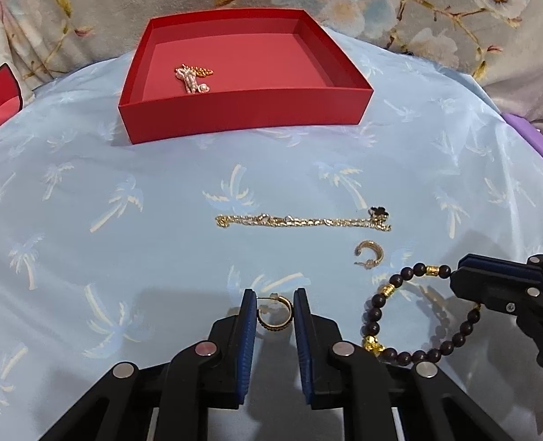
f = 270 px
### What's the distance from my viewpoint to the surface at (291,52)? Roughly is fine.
34 centimetres.

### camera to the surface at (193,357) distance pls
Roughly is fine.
7 centimetres.

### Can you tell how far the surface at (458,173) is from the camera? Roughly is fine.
23 centimetres.

